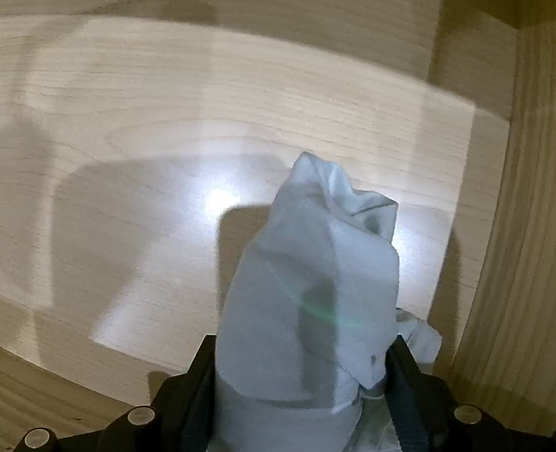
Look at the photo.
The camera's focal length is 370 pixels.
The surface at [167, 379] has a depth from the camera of 0.092 m.
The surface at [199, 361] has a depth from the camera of 0.099 m.
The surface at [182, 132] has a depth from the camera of 0.136 m.
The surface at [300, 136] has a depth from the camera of 0.136 m.
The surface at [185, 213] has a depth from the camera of 0.136 m.
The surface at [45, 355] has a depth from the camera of 0.134 m.
